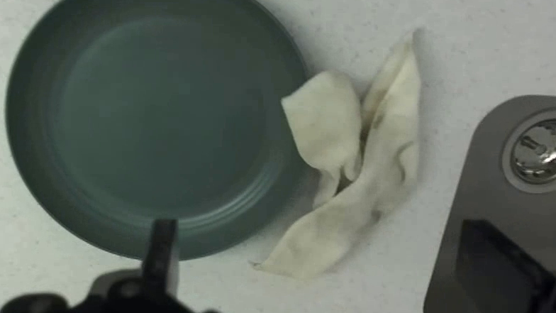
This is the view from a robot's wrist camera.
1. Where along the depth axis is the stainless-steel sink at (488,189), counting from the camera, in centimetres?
roughly 51.8 centimetres
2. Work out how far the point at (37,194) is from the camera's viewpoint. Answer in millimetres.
roughly 433 millimetres
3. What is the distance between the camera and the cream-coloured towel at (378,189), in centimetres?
roughly 45.9 centimetres
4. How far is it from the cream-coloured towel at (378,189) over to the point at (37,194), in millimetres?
roughly 295 millimetres
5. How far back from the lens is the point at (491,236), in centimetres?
roughly 14.9 centimetres
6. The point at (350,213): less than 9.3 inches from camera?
no
